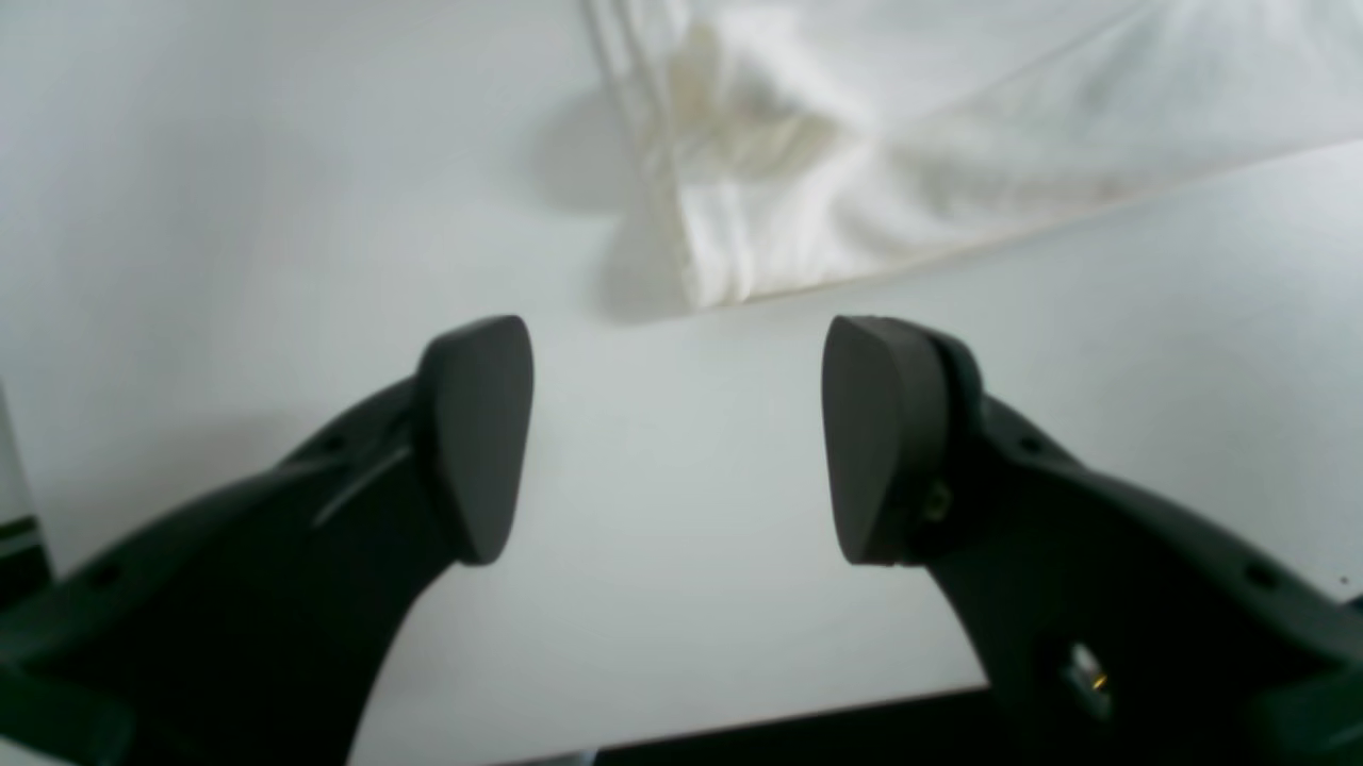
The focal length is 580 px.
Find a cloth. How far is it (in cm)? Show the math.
Position in the image: (873, 134)
Endpoints: (639, 153), (1285, 153)
Size in pixels = 1285 - 639 = 646 px
Physical size ≈ 19.6 cm
Depth = focal length × physical size / size in pixels = 580 × 19.6 / 646 = 17.6 cm
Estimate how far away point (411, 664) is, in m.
0.231
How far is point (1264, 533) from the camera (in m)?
0.181
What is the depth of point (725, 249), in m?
0.188
